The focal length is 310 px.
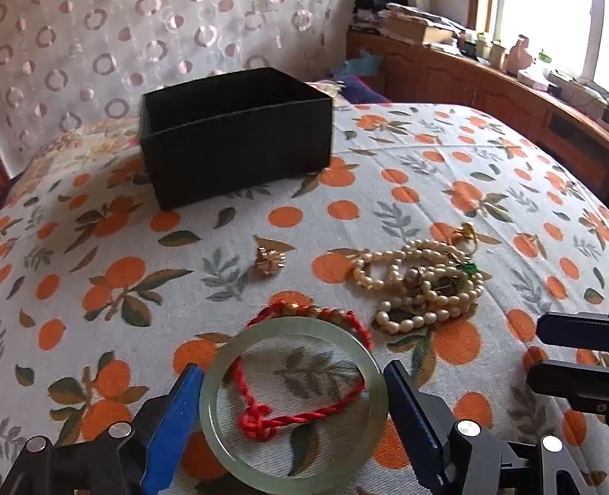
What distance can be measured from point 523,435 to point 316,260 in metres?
0.14

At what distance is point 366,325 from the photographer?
0.14 meters

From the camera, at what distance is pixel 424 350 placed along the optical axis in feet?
0.42

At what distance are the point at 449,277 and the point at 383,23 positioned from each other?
2083 mm

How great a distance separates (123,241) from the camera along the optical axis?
0.582 ft

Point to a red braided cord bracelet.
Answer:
[295,398]

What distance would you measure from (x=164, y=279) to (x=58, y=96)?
2.09 m

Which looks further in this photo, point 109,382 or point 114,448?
point 109,382

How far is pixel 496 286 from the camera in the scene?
0.15 metres

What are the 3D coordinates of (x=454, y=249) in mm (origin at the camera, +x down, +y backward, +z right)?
(-1, -166, 86)

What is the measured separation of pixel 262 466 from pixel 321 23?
90.89 inches

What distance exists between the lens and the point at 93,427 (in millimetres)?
95

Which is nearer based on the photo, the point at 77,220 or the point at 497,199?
the point at 77,220

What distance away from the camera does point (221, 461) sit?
3.51 inches

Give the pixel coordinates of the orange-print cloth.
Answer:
(474, 184)

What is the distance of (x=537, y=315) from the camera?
14.0 centimetres

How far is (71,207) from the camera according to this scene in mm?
211

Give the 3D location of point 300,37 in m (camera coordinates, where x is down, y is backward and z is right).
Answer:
(-1.410, -1.759, -0.015)

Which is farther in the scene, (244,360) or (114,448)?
(244,360)
